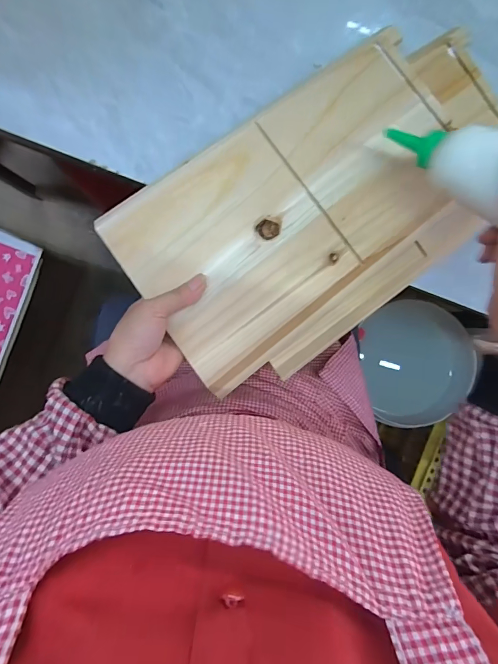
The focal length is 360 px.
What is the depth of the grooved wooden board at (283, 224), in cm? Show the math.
Opposite edges: (143, 296), (435, 102)
True span ≈ 36.2 cm
Span in pixels = √((435 − 143)² + (296 − 102)²) = 351 px
Distance = focal length × true span ÷ span in pixels = 360 × 36.2 ÷ 351 = 37.1 cm
